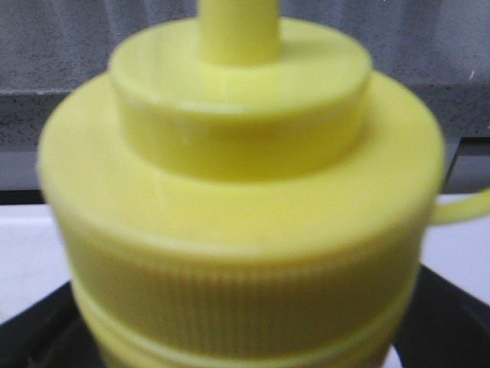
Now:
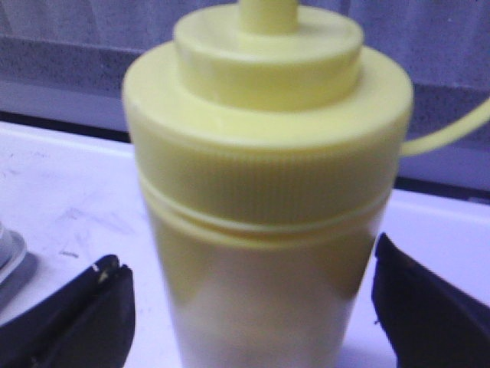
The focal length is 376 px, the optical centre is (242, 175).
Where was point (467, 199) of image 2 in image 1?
hidden
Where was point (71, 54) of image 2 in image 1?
out of view
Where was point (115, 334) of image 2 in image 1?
on the gripper
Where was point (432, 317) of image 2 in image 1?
on the gripper
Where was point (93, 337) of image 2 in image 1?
on the gripper
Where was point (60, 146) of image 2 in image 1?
out of view
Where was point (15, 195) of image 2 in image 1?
out of view
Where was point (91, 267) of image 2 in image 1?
on the gripper
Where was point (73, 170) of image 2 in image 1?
out of view
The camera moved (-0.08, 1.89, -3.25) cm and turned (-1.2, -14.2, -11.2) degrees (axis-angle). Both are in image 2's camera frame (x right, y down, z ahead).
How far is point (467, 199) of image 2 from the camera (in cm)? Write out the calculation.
In image 1: hidden, so can't triangulate
Estimated depth ≈ 30.4 cm
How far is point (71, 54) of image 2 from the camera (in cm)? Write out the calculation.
In image 1: out of view, so can't triangulate
Estimated depth ≈ 31.4 cm
